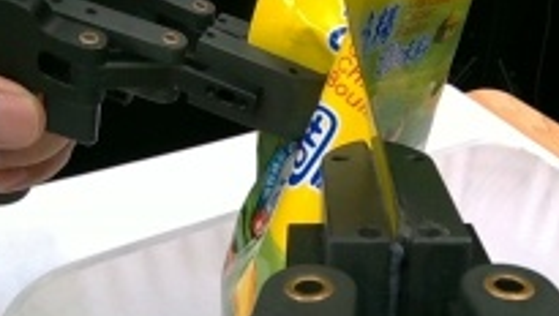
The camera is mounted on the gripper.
**What's the depth to pixel (298, 80)?
1. 272 millimeters
2. 169 millimeters**
2

**How far from the camera would you say the pouch at (304, 23) is?
1. 169 millimeters
2. 104 millimeters**
1

**Along the viewing direction, how far away is pixel (55, 107)?
1. 87 millimeters
2. 184 millimeters**
2

**Straight-line distance, the pouch at (304, 23) to pixel (175, 200)?
1. 244 millimeters
2. 174 millimeters**
1

